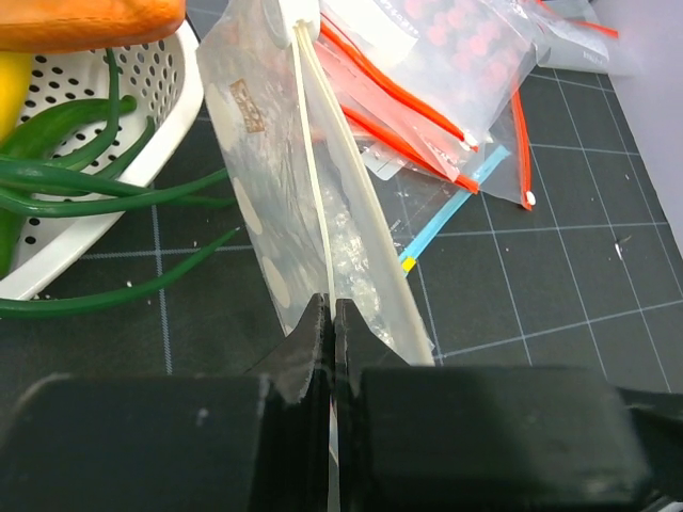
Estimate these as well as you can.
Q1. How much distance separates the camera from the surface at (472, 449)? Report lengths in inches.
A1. It's roughly 1.2 in from the lens.

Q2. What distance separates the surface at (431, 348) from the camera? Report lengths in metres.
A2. It's roughly 0.354 m from the lens.

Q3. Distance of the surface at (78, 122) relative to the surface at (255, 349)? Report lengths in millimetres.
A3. roughly 188 mm

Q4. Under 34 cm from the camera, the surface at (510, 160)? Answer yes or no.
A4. no

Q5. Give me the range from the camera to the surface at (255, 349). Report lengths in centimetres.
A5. Roughly 29.1 cm.

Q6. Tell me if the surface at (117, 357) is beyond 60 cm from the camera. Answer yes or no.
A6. no

